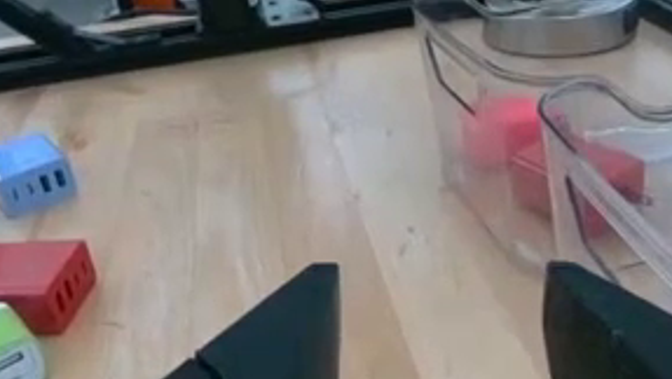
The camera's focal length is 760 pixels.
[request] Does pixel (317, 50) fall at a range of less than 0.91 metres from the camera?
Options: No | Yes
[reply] Yes
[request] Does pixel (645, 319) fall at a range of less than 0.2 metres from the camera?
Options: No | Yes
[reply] Yes
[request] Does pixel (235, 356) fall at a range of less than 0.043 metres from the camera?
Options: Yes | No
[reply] No
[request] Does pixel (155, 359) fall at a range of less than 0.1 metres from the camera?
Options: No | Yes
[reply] No
